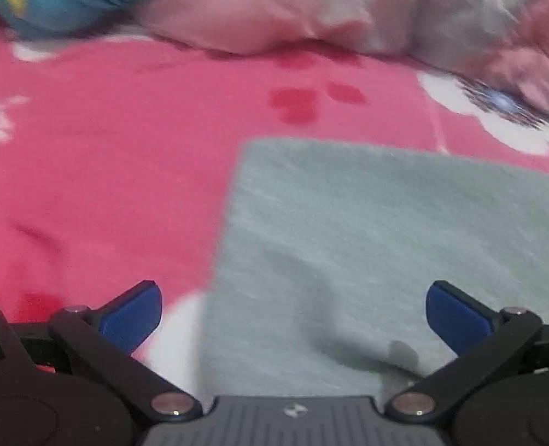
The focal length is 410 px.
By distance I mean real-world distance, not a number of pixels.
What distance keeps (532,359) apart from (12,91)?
1.466ft

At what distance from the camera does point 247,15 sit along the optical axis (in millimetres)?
416

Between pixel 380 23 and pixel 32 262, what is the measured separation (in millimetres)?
466

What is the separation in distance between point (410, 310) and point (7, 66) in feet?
1.556

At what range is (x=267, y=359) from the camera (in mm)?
177

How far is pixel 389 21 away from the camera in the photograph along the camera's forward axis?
45.8 cm

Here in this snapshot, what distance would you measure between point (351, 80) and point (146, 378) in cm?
44.1

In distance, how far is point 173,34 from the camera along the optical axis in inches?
17.66

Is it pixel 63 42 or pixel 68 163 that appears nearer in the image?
pixel 68 163

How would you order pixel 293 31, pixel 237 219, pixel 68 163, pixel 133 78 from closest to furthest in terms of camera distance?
pixel 237 219, pixel 68 163, pixel 133 78, pixel 293 31

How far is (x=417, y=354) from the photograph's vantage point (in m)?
0.183

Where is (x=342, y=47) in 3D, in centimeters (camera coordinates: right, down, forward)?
(8.8, -23.0, 49.7)

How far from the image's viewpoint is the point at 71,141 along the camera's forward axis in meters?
0.293

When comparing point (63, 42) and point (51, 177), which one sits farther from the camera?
point (63, 42)

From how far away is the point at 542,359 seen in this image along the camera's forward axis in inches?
3.07

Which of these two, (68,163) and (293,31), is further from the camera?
(293,31)

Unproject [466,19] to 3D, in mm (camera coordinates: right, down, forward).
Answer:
(247, -258, 434)

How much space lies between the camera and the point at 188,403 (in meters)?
0.061

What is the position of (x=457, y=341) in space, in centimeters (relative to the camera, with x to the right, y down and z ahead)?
(6.0, 4.1, 12.2)

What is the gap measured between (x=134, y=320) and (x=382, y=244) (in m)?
0.159

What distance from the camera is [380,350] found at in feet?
0.598

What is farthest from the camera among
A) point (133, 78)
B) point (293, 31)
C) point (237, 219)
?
point (293, 31)

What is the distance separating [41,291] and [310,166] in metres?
0.188
